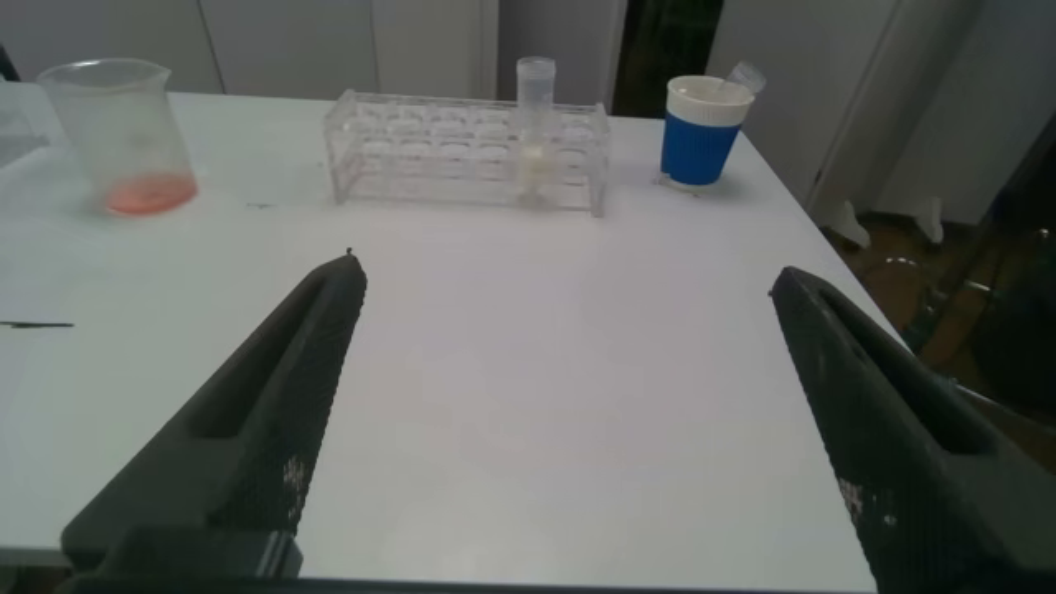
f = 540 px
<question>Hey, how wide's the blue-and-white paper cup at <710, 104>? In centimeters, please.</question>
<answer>around 6.4cm</answer>
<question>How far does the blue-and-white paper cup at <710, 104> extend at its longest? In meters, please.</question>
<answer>around 0.100m</answer>
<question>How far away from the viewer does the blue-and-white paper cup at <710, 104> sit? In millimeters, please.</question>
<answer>around 463mm</answer>
